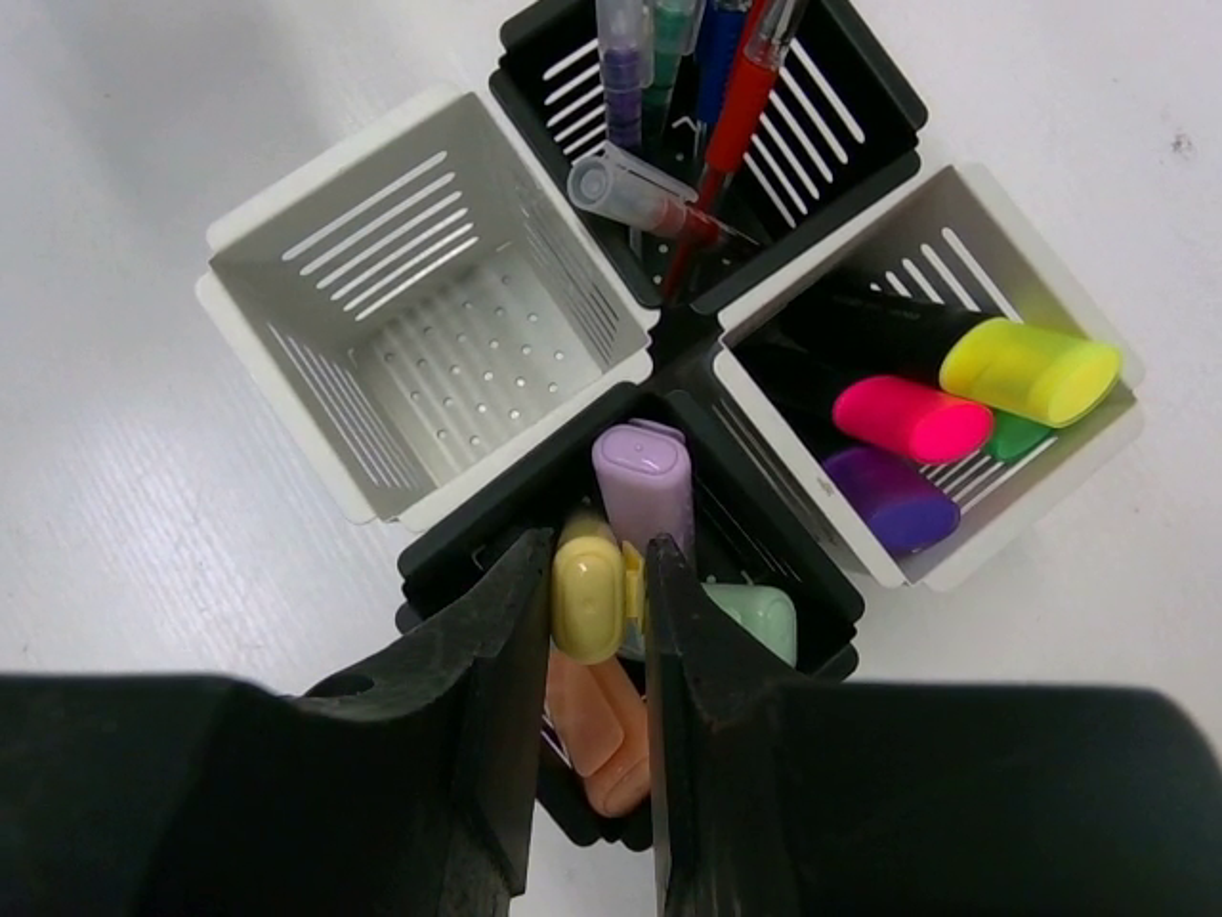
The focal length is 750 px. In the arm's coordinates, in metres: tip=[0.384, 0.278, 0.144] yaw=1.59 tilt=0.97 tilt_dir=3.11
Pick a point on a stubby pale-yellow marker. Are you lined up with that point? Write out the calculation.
Stubby pale-yellow marker: at (587, 595)
Going straight down, the gripper lands at: (598, 549)
Gap right in the picture ≈ -0.002 m
Gap up in the picture ≈ -0.008 m
Picture right, in the arm's axes = (cos(yaw), sin(yaw)) = (cos(1.59), sin(1.59)) = (-0.019, 1.000)
Picture up, in the arm's axes = (-sin(yaw), cos(yaw)) = (-1.000, -0.019)
Move = gap right × picture right + gap up × picture up = -0.002 × (-0.019, 1.000) + (-0.008) × (-1.000, -0.019) = (0.008, -0.002) m
Goal = tip + move = (0.384, 0.278) + (0.008, -0.002) = (0.392, 0.276) m
Distance to move = √(0.008² + (-0.002)²) = 0.008 m
Lined up (within 0.02 m)? 0.008 < 0.02, so yes
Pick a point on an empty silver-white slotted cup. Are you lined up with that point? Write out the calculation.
Empty silver-white slotted cup: at (411, 213)
Going straight down, the gripper lands at: (598, 549)
Gap right in the picture ≈ -0.051 m
Gap up in the picture ≈ 0.092 m
Picture right, in the arm's axes = (cos(yaw), sin(yaw)) = (cos(1.59), sin(1.59)) = (-0.019, 1.000)
Picture up, in the arm's axes = (-sin(yaw), cos(yaw)) = (-1.000, -0.019)
Move = gap right × picture right + gap up × picture up = -0.051 × (-0.019, 1.000) + 0.092 × (-1.000, -0.019) = (-0.091, -0.053) m
Goal = tip + move = (0.384, 0.278) + (-0.091, -0.053) = (0.293, 0.225) m
Distance to move = √((-0.091)² + (-0.053)²) = 0.105 m
Lined up (within 0.02 m)? 0.105 ≥ 0.02, so no
